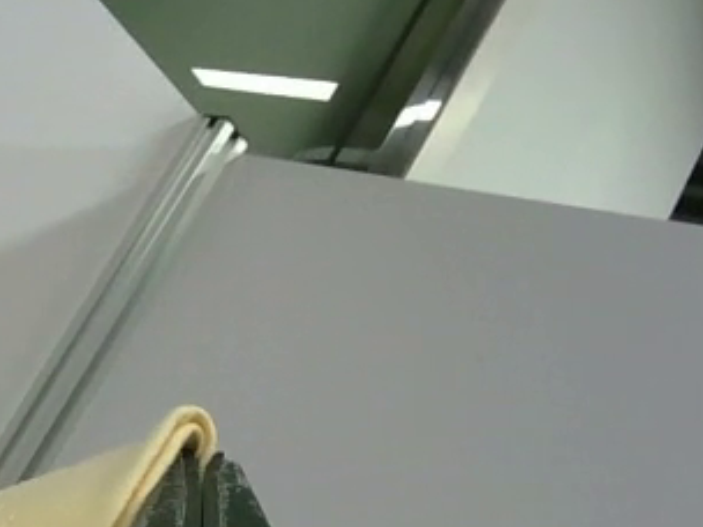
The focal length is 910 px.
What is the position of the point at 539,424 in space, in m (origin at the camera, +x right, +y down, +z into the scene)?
(0.095, 0.082, 0.472)

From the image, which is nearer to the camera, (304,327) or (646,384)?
(646,384)

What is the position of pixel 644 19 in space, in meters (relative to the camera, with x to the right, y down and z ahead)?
(0.424, -0.355, 1.449)

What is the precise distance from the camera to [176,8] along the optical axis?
81.6cm

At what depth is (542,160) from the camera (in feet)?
4.28

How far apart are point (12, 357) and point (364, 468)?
261mm

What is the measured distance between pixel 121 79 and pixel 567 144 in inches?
34.22

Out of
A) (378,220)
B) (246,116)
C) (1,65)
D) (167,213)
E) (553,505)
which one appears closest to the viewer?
(553,505)

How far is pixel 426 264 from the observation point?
0.56 m

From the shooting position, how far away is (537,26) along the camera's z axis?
1194 mm

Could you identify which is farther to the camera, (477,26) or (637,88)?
(637,88)

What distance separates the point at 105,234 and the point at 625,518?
1.274 ft

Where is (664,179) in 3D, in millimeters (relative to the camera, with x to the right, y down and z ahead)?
(546, -144, 1715)

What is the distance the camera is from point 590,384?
1.555 ft

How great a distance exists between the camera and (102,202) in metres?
0.62

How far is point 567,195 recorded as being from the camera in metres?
1.40

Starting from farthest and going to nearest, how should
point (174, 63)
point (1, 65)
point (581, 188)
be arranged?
1. point (581, 188)
2. point (174, 63)
3. point (1, 65)

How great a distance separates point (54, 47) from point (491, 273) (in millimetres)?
303

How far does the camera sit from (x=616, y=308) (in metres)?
0.49

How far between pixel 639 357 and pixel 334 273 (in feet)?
0.63

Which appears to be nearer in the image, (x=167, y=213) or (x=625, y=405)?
(x=625, y=405)

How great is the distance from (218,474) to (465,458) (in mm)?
361

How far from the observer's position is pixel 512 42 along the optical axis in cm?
115.1
